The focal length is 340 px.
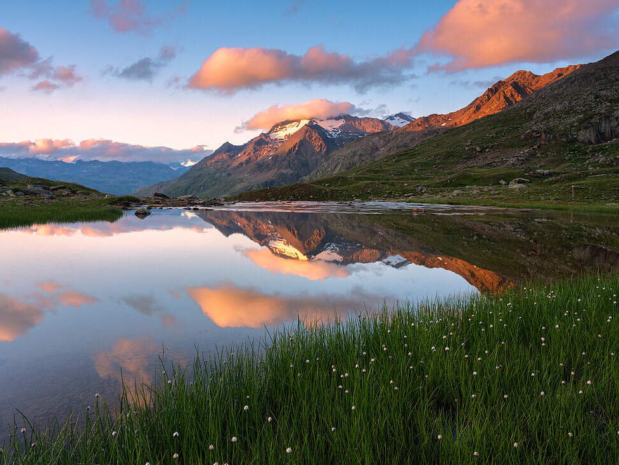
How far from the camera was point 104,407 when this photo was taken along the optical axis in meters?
4.63

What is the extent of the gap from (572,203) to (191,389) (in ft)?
254

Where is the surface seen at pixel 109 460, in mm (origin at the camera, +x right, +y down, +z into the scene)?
(-2338, 2665, 3888)

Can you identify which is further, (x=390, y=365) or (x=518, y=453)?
(x=390, y=365)

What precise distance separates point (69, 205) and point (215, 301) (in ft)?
176

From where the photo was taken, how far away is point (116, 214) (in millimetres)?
48920

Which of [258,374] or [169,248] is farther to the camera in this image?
[169,248]

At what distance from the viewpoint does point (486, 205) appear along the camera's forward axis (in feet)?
249

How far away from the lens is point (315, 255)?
2102 cm

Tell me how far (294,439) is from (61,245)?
2405 cm

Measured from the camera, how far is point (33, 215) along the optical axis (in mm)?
37691

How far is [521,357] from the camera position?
640 cm

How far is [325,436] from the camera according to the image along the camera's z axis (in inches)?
176

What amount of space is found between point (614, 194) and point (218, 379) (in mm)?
88402

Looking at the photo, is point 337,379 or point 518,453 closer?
point 518,453

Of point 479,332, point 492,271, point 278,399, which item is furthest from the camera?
point 492,271

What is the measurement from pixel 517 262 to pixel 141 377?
725 inches

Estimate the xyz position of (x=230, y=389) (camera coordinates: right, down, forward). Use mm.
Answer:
(-1252, 2473, 5317)

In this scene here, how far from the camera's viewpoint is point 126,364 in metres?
7.08

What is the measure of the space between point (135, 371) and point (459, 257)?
58.6 ft

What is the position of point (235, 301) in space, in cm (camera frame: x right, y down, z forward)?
(-259, 239, 1174)

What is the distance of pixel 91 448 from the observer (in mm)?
4039

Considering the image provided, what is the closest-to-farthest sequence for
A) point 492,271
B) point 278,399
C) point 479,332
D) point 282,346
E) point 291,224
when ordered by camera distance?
point 278,399 → point 282,346 → point 479,332 → point 492,271 → point 291,224
